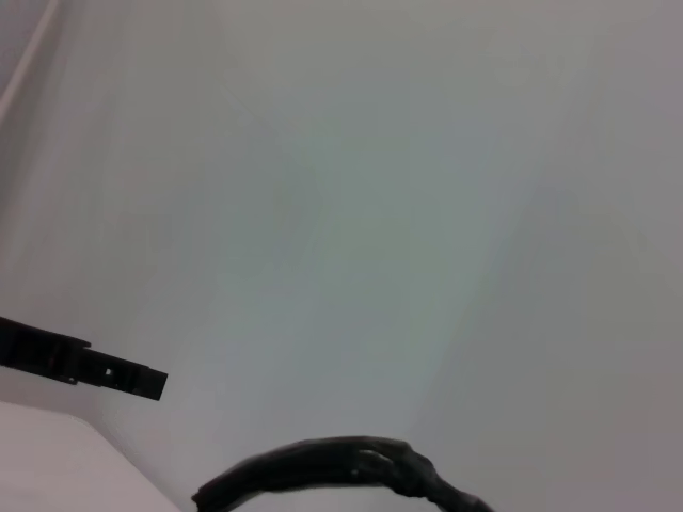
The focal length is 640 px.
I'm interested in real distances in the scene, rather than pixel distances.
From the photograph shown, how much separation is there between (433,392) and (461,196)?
0.16 metres

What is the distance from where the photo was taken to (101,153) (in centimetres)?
79.2

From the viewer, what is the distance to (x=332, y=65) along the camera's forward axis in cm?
63.9

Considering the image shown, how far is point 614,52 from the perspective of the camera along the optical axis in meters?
0.49

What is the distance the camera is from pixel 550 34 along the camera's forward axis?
52.4 centimetres

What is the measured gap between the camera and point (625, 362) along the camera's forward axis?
1.395ft

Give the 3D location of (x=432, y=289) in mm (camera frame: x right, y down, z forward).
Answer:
(69, 26, 527)

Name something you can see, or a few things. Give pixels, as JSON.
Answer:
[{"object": "thin black bar", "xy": [86, 366]}, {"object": "handle", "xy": [343, 467]}]

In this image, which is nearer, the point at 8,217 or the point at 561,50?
the point at 561,50

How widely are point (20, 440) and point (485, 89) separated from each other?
1.827 feet

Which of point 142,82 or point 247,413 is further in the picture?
point 142,82

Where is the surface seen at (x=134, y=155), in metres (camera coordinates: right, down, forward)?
(-0.250, -0.120, 0.760)

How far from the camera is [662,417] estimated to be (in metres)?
0.40

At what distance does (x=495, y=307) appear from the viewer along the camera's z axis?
49.2 centimetres

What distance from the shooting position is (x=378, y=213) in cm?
57.7

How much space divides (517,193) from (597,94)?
9.3cm

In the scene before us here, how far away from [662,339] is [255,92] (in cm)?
45.8

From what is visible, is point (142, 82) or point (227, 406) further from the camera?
point (142, 82)
